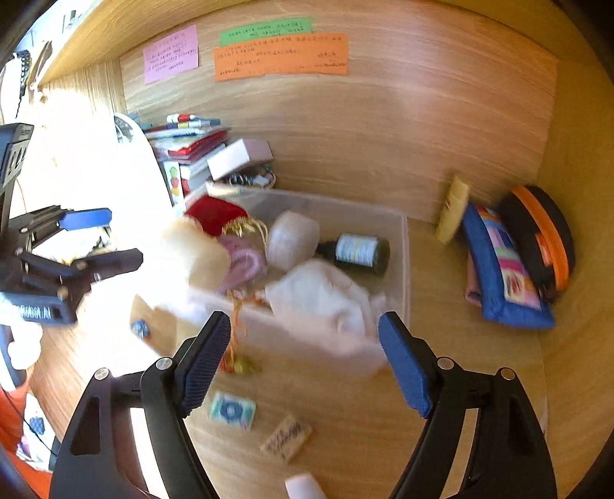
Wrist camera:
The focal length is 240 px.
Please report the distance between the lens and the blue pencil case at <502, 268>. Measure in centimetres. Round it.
Somewhere near 19 cm.
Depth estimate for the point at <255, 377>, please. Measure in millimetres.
It's 183 mm away.
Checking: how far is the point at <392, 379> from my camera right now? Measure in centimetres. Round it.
18 cm from the camera.
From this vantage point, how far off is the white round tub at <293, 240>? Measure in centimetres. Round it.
Around 23 cm.
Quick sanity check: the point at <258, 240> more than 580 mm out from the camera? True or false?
false
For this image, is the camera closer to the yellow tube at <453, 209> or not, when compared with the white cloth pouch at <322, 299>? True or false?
false
